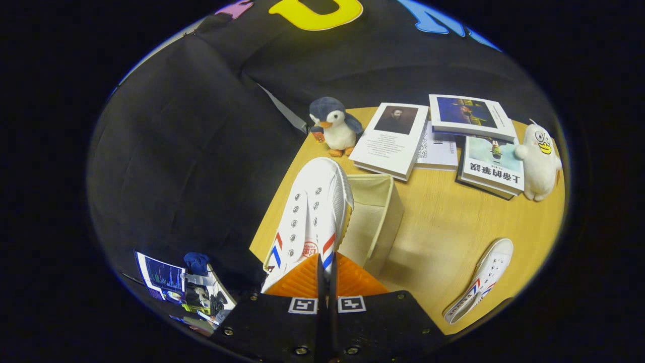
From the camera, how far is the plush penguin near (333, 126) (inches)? The depth is 16.7 in.
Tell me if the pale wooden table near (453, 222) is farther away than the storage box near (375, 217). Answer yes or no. No
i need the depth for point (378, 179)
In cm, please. Its depth is about 26.3 cm.
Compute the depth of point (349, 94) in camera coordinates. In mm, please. Around 601 mm.
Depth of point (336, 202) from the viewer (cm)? It's 14.2 cm away.
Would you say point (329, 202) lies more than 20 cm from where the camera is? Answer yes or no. No
